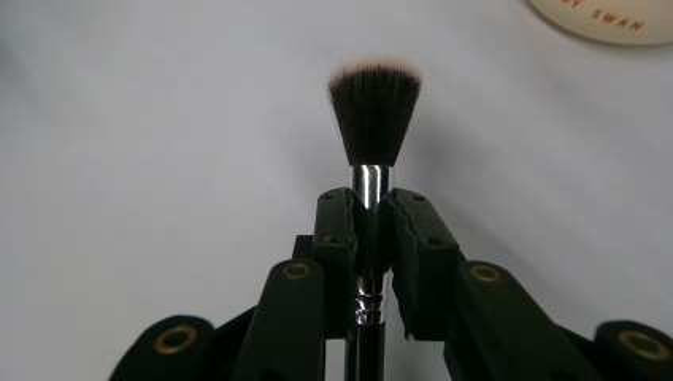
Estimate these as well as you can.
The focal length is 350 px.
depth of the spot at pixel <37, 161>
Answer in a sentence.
Its depth is about 175 mm.
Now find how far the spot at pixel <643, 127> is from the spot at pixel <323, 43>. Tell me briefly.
Somewhere around 140 mm.
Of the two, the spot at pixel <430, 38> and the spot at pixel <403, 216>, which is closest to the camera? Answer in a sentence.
The spot at pixel <403, 216> is closest.
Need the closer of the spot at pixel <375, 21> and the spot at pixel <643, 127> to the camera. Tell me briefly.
Should be the spot at pixel <643, 127>.
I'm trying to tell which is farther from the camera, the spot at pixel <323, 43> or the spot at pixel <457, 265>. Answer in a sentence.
The more distant is the spot at pixel <323, 43>.
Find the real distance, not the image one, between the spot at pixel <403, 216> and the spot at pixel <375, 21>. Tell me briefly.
Approximately 123 mm.
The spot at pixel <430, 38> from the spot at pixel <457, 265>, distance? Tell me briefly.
Close to 126 mm.
